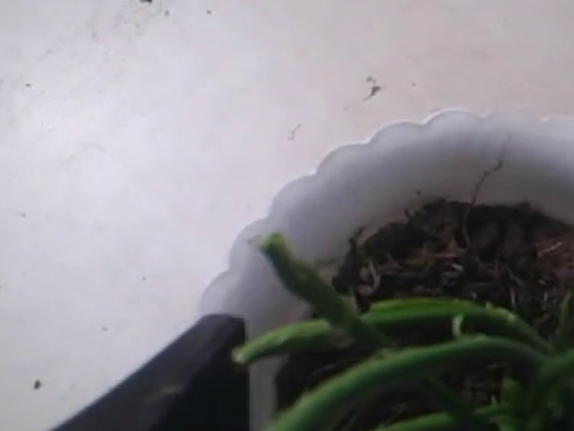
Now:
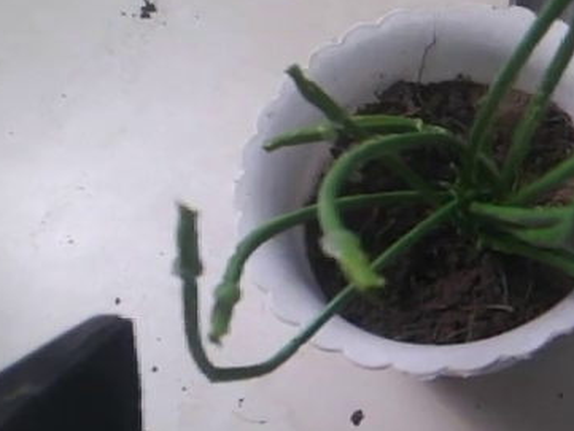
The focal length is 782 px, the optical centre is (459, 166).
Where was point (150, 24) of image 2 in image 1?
[150, 11]
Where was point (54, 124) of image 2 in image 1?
[9, 120]
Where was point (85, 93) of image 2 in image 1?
[54, 85]
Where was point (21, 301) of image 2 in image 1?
out of view
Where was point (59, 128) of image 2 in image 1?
[14, 125]
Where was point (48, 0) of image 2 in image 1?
out of view
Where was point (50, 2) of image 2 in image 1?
out of view
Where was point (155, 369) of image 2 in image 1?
out of view
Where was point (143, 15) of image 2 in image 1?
out of view
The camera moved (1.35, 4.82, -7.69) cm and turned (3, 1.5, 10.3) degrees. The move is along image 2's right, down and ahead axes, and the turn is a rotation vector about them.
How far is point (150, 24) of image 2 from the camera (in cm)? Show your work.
Same point in image 1: (150, 11)
Lens distortion: small
Corrected for the turn = (150, 11) rotated by (-3, -1.5, -10.3) degrees = (109, 111)
Shift in y = 111 - 24 = 87 px
Pixels from centre = 111 - 166 = -55 px
Depth = (focal length × move down - pixels from centre × move ahead) / shift = (782 × 4.82 - (-55) × (-7.69)) / 87 = (3769.24 - 422.95) / 87 = 3346.29 / 87 = 38.5 cm
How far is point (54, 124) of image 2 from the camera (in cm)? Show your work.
Same point in image 1: (9, 120)
Lens distortion: small
Corrected for the turn = (9, 120) rotated by (-3, -1.5, -10.3) degrees = (-16, 245)
Shift in y = 245 - 124 = 121 px
Pixels from centre = 245 - 166 = 79 px
Depth = (focal length × move down - pixels from centre × move ahead) / shift = (782 × 4.82 - 79 × (-7.69)) / 121 = (3769.24 - (-607.51)) / 121 = 4376.75 / 121 = 36.2 cm
